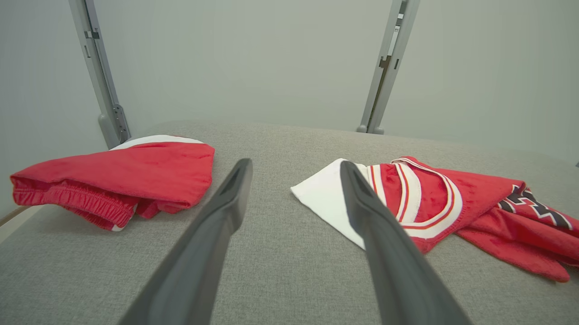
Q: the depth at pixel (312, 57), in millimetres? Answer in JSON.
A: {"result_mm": 767}
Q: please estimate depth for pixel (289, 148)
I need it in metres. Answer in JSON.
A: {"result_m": 0.407}
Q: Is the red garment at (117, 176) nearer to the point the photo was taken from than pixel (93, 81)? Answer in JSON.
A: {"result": true}
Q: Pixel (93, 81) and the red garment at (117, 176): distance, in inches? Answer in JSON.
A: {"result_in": 27.4}
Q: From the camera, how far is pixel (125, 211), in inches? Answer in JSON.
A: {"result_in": 8.9}
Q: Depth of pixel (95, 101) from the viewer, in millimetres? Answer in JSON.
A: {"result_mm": 708}
